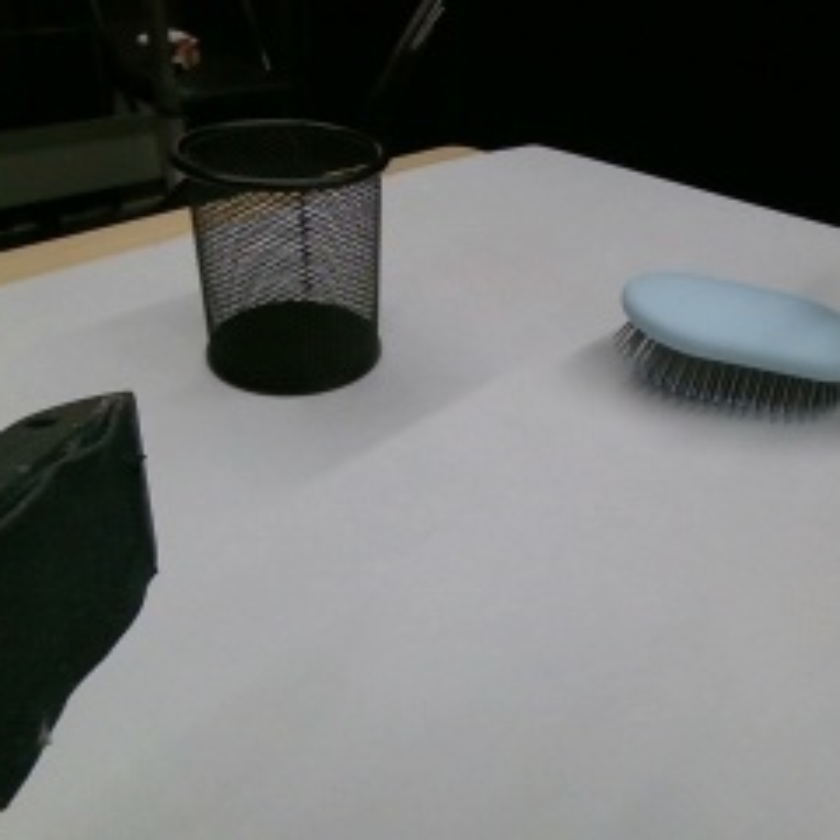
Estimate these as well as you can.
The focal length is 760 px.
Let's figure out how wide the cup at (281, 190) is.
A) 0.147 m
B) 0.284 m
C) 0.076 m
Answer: C
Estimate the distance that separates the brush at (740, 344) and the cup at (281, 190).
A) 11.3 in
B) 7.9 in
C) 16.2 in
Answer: B
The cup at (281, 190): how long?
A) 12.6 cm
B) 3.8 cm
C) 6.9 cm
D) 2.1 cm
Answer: A
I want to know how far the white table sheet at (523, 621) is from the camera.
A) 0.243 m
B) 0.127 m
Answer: A
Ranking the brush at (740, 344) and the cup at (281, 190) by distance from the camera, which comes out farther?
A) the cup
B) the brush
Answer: B
